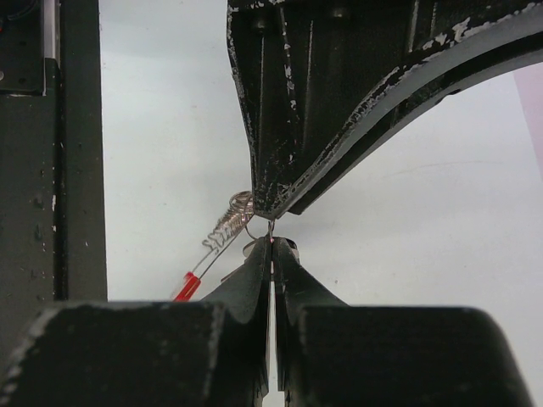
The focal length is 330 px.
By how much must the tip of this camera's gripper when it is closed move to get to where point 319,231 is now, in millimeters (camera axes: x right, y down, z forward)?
(55, 15, 255)

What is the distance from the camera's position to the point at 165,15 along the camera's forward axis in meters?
0.39

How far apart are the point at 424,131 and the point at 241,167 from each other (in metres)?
0.30

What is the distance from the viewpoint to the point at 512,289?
501 millimetres

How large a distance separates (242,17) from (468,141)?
53.4 centimetres

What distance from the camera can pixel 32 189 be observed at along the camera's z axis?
1.003 ft

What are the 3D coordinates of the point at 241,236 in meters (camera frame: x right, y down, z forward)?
(-0.038, 0.035, 0.369)

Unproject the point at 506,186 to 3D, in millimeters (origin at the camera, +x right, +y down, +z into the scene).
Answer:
(382, -31, 543)

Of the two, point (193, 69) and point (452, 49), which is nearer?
point (452, 49)

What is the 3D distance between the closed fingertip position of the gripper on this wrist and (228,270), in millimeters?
220

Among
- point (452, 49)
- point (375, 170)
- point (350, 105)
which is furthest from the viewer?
point (375, 170)

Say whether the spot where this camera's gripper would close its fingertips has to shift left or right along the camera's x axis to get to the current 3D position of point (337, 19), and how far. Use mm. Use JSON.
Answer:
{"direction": "right", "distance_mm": 19}

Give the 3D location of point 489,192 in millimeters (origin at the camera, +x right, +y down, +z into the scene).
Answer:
(343, -21, 526)

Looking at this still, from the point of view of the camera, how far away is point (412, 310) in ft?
0.11

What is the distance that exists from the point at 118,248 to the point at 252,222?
141 millimetres

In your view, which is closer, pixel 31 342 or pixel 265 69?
pixel 31 342

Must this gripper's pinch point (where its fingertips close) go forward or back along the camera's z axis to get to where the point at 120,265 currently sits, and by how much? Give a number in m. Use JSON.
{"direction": "forward", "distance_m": 0.172}

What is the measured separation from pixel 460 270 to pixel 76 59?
0.55 metres

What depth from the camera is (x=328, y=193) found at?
420mm

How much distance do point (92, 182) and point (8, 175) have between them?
6.7cm

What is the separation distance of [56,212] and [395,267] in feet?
1.29

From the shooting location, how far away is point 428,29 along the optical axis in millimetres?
79

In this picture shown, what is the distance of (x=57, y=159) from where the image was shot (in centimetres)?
32.1

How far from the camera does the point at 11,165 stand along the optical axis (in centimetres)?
30.3

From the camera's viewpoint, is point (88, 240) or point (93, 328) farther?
point (88, 240)

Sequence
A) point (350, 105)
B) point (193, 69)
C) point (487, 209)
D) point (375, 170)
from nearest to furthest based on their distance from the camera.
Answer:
point (350, 105), point (193, 69), point (375, 170), point (487, 209)

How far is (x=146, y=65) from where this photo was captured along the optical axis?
37.1 cm
